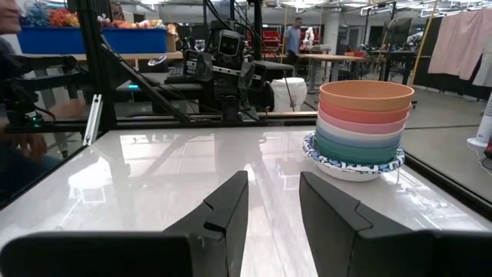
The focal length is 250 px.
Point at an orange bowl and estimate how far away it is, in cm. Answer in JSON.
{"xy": [385, 101], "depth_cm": 37.6}
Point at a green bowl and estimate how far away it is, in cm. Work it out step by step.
Location: (339, 152)
Edges: (317, 145), (393, 157)
Apparent size = √((393 − 317)² + (157 − 145)²) = 77 px
Actual size ≈ 13.1 cm
Depth = focal length × actual size ÷ apparent size = 250 × 13.1 ÷ 77 = 42.5 cm
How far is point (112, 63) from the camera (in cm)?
68.5
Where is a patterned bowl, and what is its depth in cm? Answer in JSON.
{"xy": [346, 171], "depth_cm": 43.1}
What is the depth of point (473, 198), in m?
0.385
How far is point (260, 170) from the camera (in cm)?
48.7
